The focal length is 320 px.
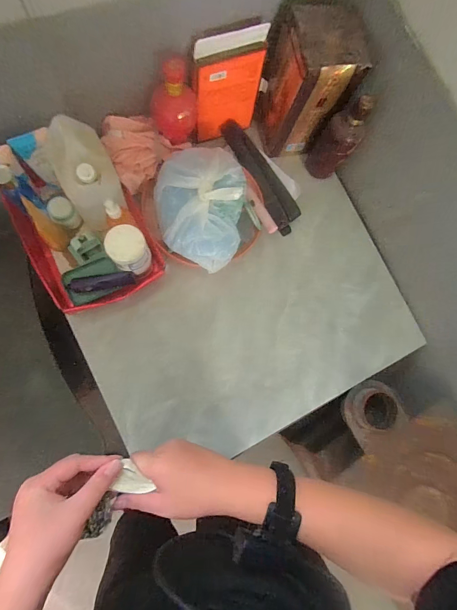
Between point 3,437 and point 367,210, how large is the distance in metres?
1.07

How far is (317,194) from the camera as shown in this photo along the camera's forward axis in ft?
2.81

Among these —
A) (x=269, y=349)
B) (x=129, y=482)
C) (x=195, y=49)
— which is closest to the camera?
(x=129, y=482)

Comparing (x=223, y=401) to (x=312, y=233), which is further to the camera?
(x=312, y=233)

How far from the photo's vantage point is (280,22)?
63.4 centimetres

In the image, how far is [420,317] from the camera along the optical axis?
85.8 centimetres

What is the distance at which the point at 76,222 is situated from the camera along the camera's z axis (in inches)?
28.63

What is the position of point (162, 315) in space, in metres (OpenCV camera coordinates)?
(-0.157, 0.025, 0.762)

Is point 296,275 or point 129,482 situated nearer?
point 129,482

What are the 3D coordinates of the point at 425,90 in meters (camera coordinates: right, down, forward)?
(0.368, -0.401, 0.595)

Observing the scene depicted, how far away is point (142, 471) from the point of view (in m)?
0.35

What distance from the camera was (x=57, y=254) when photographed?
72.9cm

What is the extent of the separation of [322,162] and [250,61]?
0.959ft

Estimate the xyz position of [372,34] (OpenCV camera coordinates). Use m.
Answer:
(0.273, -0.511, 0.601)

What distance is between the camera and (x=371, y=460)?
78.2 centimetres

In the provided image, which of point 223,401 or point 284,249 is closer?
point 223,401

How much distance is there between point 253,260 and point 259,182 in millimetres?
200

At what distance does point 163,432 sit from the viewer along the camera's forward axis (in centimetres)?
73.2

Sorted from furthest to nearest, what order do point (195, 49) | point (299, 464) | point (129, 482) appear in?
point (299, 464), point (195, 49), point (129, 482)

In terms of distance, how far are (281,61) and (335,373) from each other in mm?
722

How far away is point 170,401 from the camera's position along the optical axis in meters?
0.75

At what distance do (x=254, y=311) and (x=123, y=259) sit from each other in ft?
1.10

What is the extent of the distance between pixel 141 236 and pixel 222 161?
0.24 metres
